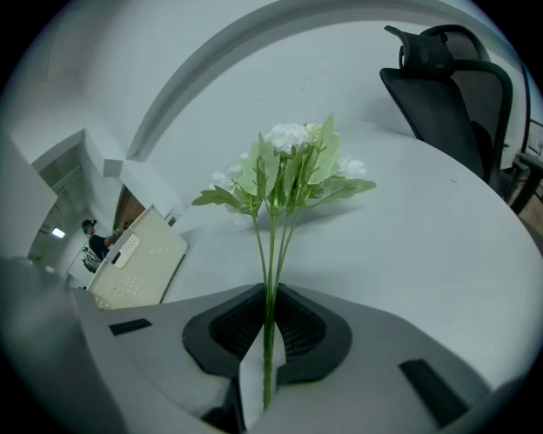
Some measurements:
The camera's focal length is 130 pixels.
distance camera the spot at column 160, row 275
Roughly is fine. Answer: ~0.22 m.
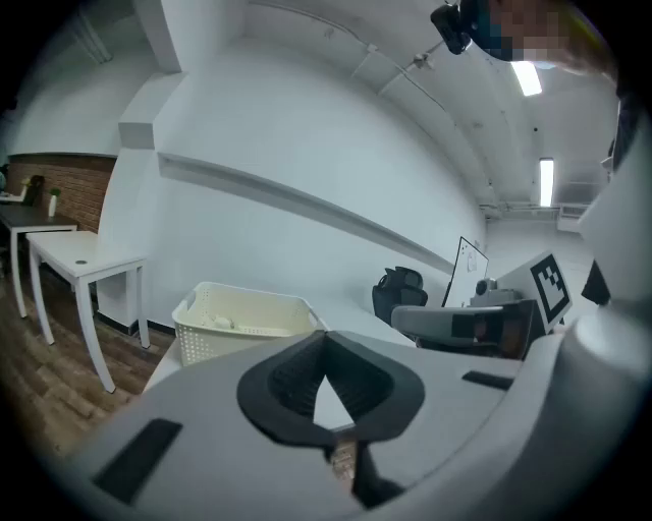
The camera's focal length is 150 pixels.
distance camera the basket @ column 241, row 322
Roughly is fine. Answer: ~0.48 m.
